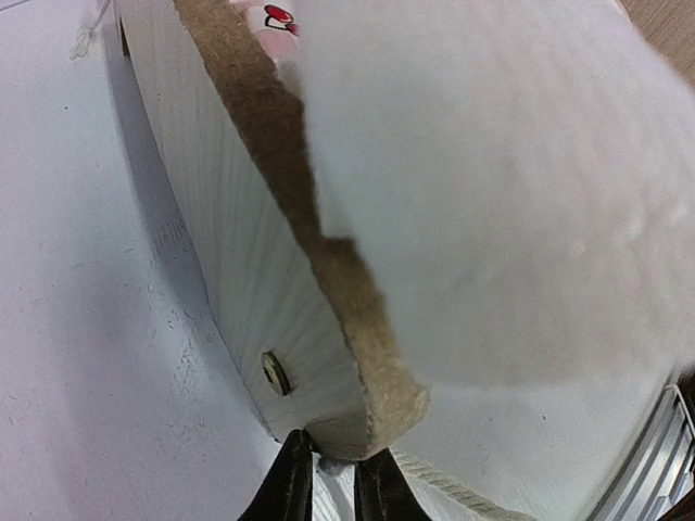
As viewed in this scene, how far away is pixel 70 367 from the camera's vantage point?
147 mm

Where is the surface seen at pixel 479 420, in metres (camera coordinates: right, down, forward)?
(0.084, 0.099, 0.195)

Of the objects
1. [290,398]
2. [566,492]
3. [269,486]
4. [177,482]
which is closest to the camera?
[269,486]

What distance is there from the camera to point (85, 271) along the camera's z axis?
17.1 cm

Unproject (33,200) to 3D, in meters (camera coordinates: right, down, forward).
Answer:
(-0.192, -0.034, 0.177)

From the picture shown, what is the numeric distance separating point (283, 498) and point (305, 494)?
0.045ft

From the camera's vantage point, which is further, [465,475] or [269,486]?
[465,475]

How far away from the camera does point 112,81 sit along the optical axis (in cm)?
23.5

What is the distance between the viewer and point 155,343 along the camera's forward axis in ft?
0.550

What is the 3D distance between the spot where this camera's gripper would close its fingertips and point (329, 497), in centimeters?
9.3

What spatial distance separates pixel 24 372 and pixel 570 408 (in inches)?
13.51

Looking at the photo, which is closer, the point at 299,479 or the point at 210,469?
the point at 299,479

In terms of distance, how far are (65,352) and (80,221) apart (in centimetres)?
7.7

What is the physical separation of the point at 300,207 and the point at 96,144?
232mm

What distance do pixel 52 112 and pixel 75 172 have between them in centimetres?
7.3

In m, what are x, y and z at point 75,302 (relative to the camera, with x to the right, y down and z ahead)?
(-0.140, 0.025, 0.162)

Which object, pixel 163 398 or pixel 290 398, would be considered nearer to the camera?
pixel 290 398

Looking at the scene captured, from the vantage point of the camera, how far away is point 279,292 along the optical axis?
64 millimetres

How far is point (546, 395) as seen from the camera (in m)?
0.216

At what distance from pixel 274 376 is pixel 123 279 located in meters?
0.137

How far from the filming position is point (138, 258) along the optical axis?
18.4 centimetres

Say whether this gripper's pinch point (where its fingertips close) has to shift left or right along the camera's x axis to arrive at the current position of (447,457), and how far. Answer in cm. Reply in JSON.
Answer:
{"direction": "right", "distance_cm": 6.2}

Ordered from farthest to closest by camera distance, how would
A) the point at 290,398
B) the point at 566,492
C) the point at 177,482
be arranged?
the point at 566,492 → the point at 177,482 → the point at 290,398

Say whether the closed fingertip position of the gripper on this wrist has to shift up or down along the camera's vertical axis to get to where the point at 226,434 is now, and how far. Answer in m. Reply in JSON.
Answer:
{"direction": "down", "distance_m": 0.033}

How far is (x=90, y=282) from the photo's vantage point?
0.557 feet

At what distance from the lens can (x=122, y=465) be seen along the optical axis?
0.445 feet

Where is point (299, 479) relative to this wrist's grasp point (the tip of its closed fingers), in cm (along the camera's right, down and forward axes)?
(-0.8, -0.3, -2.1)
